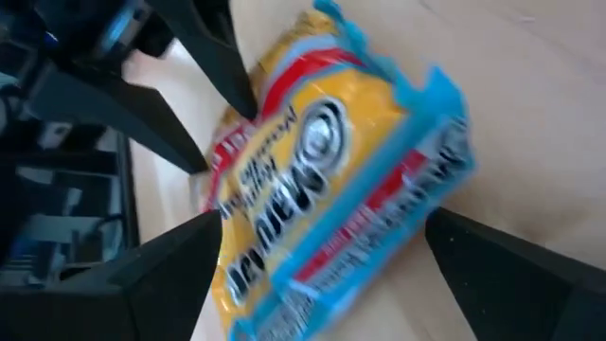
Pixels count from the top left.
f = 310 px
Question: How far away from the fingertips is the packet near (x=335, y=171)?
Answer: About 2.4 cm.

